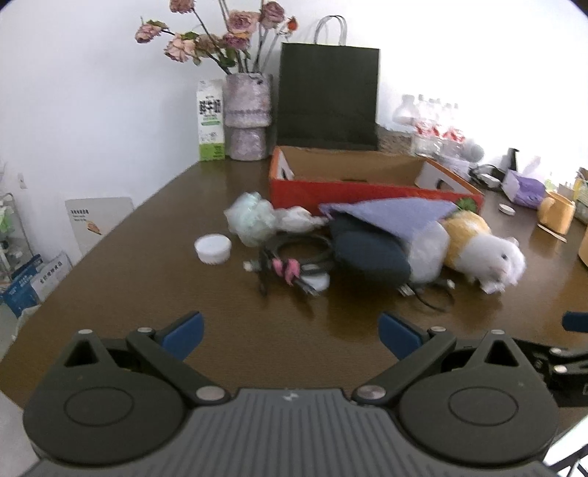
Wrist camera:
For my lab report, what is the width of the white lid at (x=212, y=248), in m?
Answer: The white lid at (x=212, y=248): about 0.042m.
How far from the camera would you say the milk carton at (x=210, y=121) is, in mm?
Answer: Roughly 673mm from the viewpoint.
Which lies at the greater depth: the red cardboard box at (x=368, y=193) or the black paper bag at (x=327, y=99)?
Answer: That's the black paper bag.
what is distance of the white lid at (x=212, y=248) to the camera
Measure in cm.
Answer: It's roughly 30.3cm from the lens.
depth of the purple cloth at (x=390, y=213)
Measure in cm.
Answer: Somewhere near 27.2cm.
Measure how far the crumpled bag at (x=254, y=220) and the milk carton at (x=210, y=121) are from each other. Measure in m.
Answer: About 0.513m.
